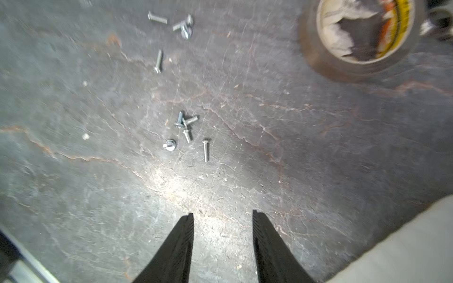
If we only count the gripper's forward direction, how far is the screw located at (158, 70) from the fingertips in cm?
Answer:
~13 centimetres
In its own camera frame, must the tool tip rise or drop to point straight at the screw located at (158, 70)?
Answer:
up
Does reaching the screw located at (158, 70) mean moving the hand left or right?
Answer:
left
